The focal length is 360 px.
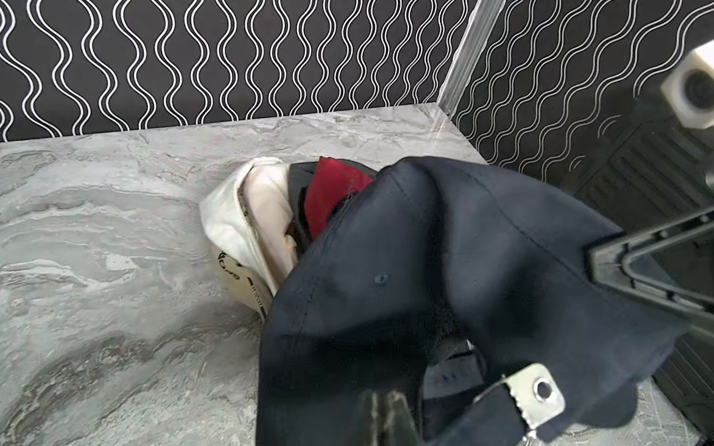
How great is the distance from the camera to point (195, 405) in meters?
0.364

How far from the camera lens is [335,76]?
0.675 meters

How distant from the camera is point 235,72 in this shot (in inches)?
22.75

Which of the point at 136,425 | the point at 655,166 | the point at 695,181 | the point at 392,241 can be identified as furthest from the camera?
the point at 655,166

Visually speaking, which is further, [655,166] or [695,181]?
[655,166]

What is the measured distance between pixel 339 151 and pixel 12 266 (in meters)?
0.436

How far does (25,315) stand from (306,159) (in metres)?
0.378

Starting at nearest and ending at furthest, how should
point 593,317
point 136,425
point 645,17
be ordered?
point 593,317, point 136,425, point 645,17

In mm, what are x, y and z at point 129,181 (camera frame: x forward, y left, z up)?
(503, 300, 53)

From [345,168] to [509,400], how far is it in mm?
300

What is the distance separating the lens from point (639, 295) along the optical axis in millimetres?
141

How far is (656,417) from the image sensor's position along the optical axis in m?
0.459

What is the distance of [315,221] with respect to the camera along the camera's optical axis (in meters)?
0.355

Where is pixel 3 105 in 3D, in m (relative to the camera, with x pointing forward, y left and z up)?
(0.493, 0.450, 0.142)

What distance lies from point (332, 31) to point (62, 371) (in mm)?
554

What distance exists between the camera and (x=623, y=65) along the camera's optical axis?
515 mm

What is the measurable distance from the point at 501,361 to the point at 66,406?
0.382 meters

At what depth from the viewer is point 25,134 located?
1.727ft

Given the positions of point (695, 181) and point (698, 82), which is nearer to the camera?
point (698, 82)

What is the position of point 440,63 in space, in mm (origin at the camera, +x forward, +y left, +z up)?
(774, -186, 331)

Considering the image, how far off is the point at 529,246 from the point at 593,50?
56.9cm

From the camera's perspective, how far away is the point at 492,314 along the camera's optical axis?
0.163 metres

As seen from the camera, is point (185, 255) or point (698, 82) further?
point (185, 255)
